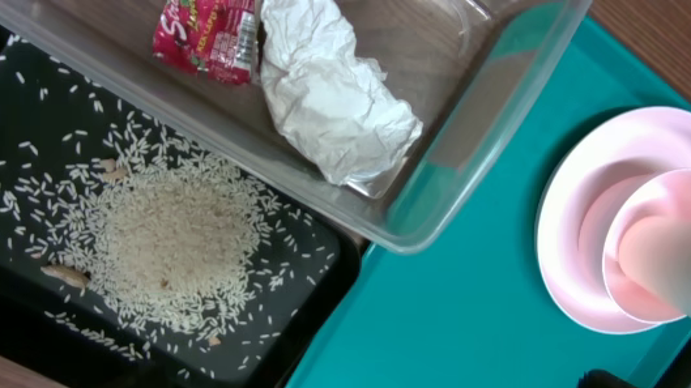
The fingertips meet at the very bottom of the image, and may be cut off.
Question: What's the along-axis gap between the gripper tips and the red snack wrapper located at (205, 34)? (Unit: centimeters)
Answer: Around 21.4 centimeters to go.

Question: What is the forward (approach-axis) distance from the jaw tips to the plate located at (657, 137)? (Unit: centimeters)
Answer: 25.9 centimeters forward.

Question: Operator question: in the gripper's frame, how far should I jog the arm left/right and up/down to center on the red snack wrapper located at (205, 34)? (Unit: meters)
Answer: It's 0.104 meters to the left and 0.070 meters up.

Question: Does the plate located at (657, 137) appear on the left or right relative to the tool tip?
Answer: Right, judging by the image.

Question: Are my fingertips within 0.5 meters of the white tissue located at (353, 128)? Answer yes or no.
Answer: yes

